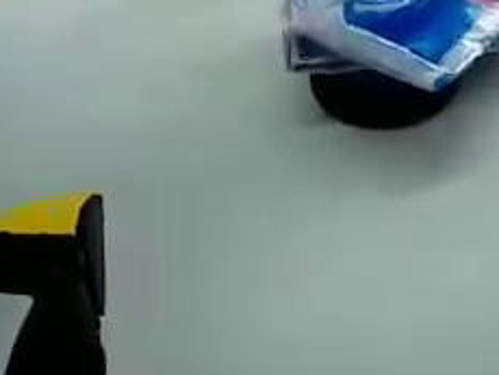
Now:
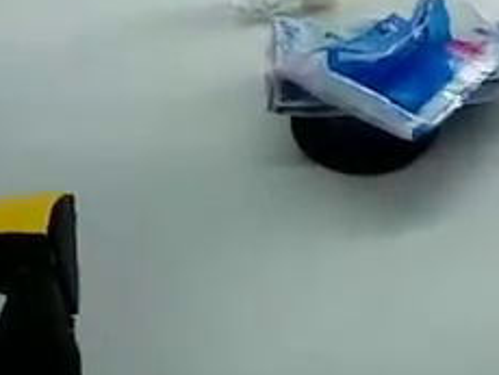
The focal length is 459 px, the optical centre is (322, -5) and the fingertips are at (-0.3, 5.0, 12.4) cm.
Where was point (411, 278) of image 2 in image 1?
[440, 233]
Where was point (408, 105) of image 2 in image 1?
[429, 54]
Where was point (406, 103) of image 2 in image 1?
[427, 52]
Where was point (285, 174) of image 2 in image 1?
[307, 133]
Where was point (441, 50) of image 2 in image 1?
out of view
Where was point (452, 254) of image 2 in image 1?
[480, 207]
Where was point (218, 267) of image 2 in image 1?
[244, 233]
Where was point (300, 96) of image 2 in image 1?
[318, 52]
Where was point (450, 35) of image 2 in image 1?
out of view
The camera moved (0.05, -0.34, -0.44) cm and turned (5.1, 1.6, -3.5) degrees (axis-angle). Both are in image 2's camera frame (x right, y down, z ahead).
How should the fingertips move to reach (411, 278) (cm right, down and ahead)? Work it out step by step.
In image 1: (440, 233)
Lens distortion: too large to triangulate
Estimated depth ≈ 19.5 cm
Right of the camera ≈ 4.4 cm
Down from the camera ≈ 14.2 cm
Offset = (right, down, depth) − fingertips = (4.4, 14.2, 19.5) − (-0.3, 5.0, 12.4) = (4.7, 9.2, 7.1) cm
Between the fingers? no
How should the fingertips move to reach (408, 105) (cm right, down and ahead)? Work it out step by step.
In image 1: (429, 54)
Lens distortion: small
Corrected for the turn = (429, 54) rotated by (-5.1, -1.6, 3.5) degrees = (412, 102)
Disparity in x = 412 − 408 = 4 px, too small to triangulate
Estimated depth ≈ 23.7 cm
Right of the camera ≈ 4.6 cm
Down from the camera ≈ 5.9 cm
Offset = (right, down, depth) − fingertips = (4.6, 5.9, 23.7) − (-0.3, 5.0, 12.4) = (4.9, 0.9, 11.3) cm
Between the fingers? no
